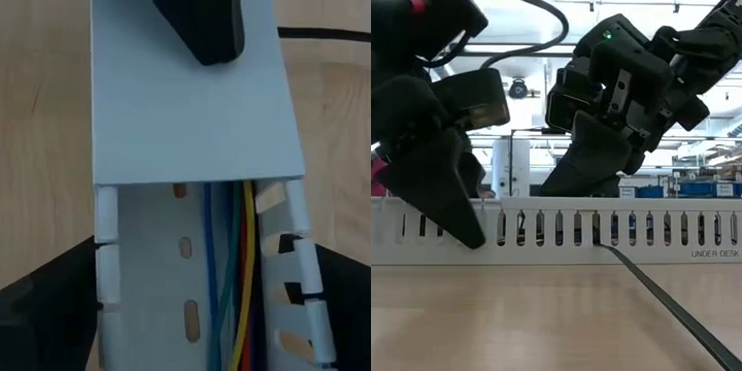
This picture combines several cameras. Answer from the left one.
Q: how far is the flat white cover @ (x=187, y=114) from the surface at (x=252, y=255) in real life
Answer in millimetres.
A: 46
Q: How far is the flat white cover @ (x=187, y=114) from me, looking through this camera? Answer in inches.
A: 3.4
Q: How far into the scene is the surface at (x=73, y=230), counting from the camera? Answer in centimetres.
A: 12.2
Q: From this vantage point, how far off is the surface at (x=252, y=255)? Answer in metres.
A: 0.102
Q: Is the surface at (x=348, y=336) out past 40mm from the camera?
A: Yes
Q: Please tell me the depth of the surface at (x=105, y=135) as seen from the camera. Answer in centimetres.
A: 8.3
